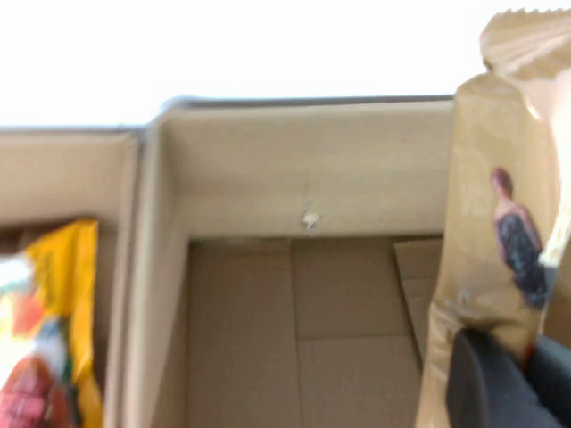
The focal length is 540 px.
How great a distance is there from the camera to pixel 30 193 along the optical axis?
38.3cm

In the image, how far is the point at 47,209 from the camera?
39.9 cm

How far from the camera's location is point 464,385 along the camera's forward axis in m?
0.105

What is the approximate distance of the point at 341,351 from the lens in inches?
15.78

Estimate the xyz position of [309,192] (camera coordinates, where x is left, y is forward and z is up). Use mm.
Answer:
(-18, 385, 24)

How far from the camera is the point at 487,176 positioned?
10.8cm

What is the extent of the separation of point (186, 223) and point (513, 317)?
1.050ft

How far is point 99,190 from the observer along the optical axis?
38.0cm

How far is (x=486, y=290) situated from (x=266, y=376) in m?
0.299

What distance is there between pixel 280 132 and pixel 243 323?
6.05 inches

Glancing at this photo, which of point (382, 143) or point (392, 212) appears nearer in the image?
point (382, 143)

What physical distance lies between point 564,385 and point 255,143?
26.2 centimetres

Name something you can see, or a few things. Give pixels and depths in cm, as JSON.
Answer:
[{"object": "packet", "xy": [500, 231], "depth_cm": 10.9}]

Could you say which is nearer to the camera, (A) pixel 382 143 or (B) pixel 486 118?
(B) pixel 486 118

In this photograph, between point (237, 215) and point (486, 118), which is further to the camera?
point (237, 215)

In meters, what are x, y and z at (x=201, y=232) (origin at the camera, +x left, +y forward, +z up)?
(0.065, 0.421, -0.005)

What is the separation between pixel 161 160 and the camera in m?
0.314

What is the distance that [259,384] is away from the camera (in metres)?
0.389
